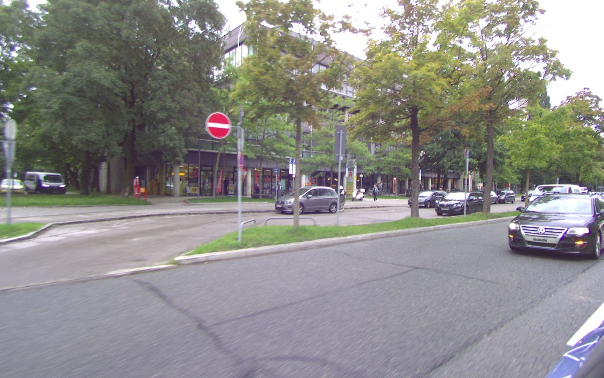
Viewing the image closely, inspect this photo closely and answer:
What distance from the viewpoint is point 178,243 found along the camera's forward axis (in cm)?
934

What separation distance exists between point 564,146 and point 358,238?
2556 cm

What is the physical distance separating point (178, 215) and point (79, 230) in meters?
6.13

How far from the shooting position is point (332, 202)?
2110 cm

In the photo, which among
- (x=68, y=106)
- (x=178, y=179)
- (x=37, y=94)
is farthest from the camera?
(x=178, y=179)

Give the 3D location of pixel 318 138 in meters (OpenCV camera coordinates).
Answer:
(1.57, -4.57, 32.35)

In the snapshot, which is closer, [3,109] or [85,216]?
[85,216]

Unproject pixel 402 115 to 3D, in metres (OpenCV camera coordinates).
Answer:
(4.53, -3.15, 15.24)

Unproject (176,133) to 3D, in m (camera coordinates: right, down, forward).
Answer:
(-6.77, -2.88, 18.43)

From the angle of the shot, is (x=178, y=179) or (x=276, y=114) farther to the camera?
(x=178, y=179)

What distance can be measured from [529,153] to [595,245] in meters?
18.9

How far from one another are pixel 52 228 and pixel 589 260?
14781 mm

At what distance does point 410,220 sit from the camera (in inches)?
538

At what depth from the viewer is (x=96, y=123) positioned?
1579 cm

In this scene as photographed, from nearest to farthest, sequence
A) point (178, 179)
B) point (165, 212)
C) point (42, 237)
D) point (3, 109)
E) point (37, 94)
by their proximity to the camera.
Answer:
1. point (42, 237)
2. point (37, 94)
3. point (165, 212)
4. point (3, 109)
5. point (178, 179)

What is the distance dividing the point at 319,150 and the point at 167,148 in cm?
1541

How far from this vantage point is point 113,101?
16.4 meters

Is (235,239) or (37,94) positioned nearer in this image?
(235,239)

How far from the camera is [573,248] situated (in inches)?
292

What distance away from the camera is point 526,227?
811 centimetres

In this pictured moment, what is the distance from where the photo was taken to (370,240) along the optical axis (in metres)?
10.6

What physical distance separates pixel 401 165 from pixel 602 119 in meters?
17.7

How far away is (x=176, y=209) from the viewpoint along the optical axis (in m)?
18.1
